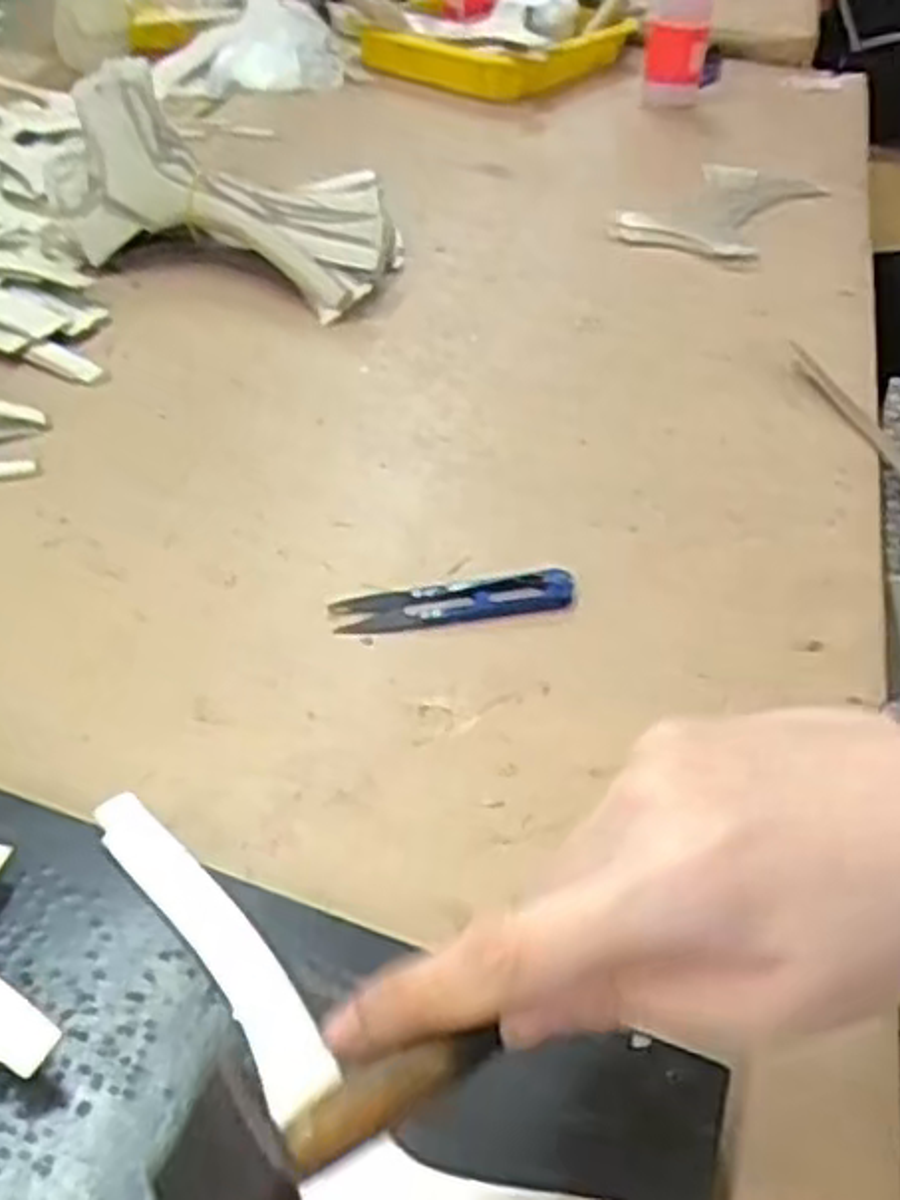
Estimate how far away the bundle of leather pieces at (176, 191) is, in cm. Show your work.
Endpoints: (71, 178), (400, 263)
Real size: about 20.9 cm
Size in pixels = sqrt((400 - 71)^2 + (263 - 178)^2) = 340 px
Focal length: about 1190 px
Distance from the camera = focal length * real size / size in pixels = 1190 * 20.9 / 340 = 73.2 cm
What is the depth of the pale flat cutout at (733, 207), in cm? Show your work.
Endpoints: (610, 232), (828, 193)
Real size: about 16.6 cm
Size in pixels = sqrt((828 - 610)^2 + (232 - 193)^2) = 221 px
Distance from the camera = focal length * real size / size in pixels = 1190 * 16.6 / 221 = 89.4 cm
